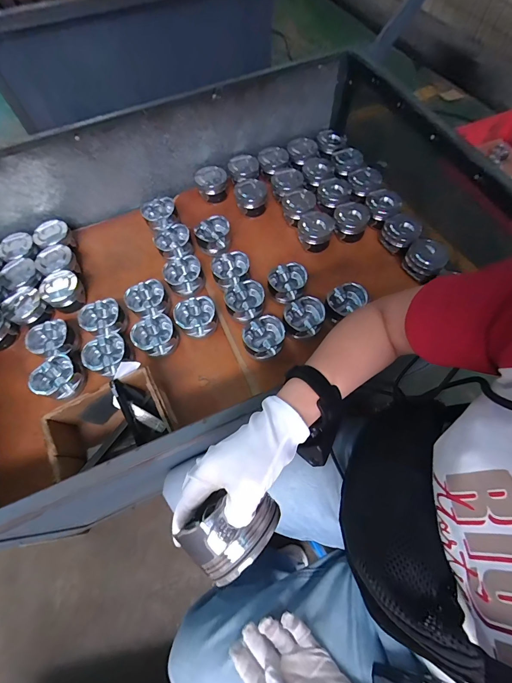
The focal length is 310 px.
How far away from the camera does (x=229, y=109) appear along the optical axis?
778 millimetres

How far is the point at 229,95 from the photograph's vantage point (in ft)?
2.473

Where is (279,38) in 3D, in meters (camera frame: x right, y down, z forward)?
(0.134, -1.716, 1.807)

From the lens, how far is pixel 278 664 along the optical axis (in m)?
0.382

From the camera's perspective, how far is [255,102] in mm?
779

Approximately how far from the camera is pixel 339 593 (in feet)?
1.388

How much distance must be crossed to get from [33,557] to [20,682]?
292mm

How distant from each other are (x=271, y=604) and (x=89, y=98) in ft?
5.688

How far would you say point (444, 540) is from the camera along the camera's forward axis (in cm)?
25.0

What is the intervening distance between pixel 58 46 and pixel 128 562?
5.545 feet

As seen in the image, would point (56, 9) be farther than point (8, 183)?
Yes

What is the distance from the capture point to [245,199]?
2.592 ft

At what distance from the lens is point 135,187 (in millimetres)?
822

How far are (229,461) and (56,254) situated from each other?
0.715 metres

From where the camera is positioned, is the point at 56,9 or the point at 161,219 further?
the point at 56,9

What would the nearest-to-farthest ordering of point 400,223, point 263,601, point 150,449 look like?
point 150,449 < point 263,601 < point 400,223

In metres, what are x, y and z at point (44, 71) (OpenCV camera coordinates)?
(-0.753, -0.958, 1.133)

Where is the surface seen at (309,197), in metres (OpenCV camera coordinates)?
(0.134, -0.357, 0.786)

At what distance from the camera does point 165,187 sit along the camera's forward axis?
854 mm

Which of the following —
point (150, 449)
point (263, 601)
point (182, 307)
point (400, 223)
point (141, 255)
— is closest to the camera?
point (150, 449)

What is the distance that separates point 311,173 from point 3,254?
78.2 centimetres

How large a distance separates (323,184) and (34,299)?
75.1cm

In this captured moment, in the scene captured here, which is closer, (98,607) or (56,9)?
(98,607)
